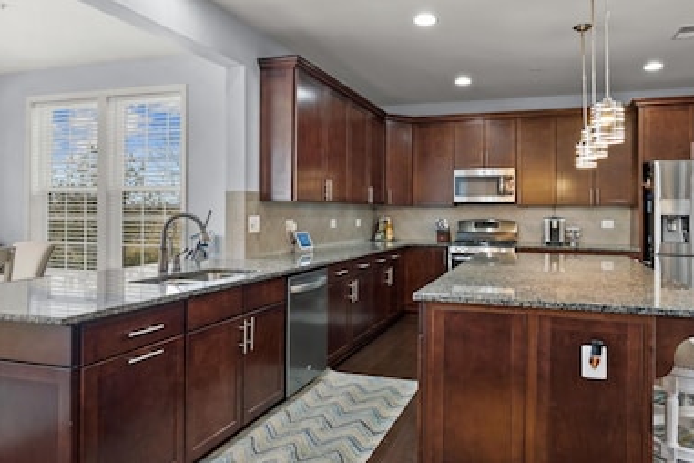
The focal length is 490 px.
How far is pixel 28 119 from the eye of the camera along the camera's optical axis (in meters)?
5.12

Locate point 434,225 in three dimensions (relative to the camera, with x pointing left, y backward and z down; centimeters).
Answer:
(-119, -643, -9)

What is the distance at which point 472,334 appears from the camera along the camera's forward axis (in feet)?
6.99

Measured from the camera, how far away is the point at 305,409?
318 centimetres

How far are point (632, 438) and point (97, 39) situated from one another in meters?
4.78

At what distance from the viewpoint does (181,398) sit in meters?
2.34

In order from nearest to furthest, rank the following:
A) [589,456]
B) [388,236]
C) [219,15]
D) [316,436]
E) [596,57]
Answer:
[589,456]
[316,436]
[219,15]
[596,57]
[388,236]

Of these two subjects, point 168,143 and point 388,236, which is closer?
point 168,143

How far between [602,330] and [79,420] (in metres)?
1.98

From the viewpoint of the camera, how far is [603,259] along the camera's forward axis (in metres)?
3.44

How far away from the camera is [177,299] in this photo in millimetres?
2268

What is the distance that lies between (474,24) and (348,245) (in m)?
2.92

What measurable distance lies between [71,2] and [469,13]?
3024 mm

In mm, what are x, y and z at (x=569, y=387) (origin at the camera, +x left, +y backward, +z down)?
(-921, -1962, 639)

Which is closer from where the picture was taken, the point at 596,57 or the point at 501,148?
the point at 596,57

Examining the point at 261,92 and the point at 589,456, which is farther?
the point at 261,92

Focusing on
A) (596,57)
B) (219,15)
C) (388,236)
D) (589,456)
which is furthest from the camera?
(388,236)

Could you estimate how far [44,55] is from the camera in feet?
15.6

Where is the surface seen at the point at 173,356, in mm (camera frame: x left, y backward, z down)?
(748, -2291, 546)

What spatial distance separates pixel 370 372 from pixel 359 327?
684 millimetres

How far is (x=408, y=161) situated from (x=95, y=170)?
11.2 ft

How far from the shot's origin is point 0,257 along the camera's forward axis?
3.42m

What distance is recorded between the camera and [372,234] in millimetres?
6747
